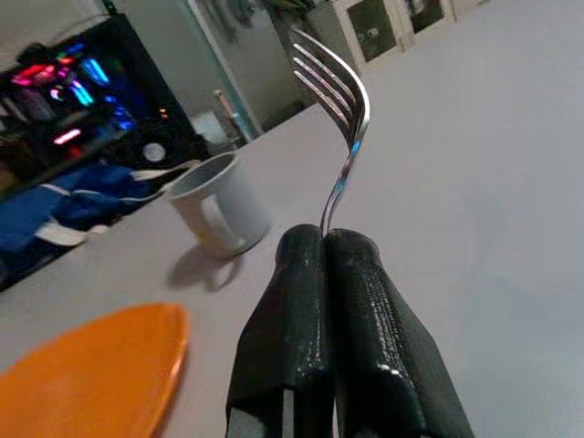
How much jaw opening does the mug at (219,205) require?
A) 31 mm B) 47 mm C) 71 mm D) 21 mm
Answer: C
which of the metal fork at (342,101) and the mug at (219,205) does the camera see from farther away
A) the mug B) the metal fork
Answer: A
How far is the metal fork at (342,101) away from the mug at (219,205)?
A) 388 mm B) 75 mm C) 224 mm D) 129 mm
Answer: C
